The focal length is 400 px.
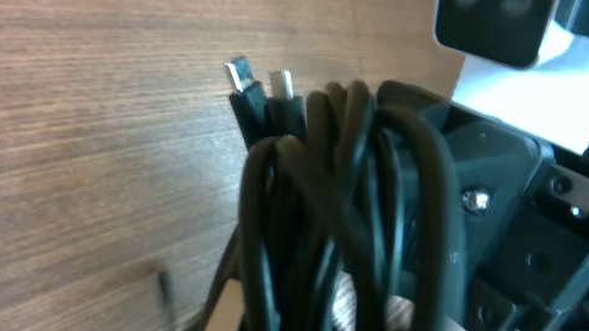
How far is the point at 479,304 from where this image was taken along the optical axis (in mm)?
139

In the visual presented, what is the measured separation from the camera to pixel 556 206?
0.133m

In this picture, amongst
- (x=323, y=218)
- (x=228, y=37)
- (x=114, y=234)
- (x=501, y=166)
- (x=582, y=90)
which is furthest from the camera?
(x=228, y=37)

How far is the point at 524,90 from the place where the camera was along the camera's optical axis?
0.149 metres

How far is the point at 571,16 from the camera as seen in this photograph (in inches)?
4.83

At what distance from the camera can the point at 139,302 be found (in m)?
0.226

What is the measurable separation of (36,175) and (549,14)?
0.221 metres

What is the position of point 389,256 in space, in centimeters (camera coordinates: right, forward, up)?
(1.9, 8.0, -1.8)

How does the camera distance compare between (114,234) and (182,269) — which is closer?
(114,234)

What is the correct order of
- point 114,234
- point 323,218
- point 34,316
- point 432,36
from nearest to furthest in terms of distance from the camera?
1. point 323,218
2. point 34,316
3. point 114,234
4. point 432,36

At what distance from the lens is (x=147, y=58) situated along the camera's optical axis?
0.788ft

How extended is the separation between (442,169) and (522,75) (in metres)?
0.090

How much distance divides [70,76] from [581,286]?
24.2 cm

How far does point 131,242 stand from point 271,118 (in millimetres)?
161

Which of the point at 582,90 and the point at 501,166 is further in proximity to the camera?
the point at 582,90

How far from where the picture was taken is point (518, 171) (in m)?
0.125

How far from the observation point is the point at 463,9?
0.139 meters

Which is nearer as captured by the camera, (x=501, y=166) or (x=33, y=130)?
(x=501, y=166)

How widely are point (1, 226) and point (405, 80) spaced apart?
1.350 feet

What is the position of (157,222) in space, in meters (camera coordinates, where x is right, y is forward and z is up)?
(-0.084, 0.238, -0.035)

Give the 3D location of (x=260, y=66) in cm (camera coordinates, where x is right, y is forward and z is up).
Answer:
(-2.6, 30.6, 7.5)

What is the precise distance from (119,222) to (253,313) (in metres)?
0.173

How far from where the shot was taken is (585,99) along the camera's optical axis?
0.146 m
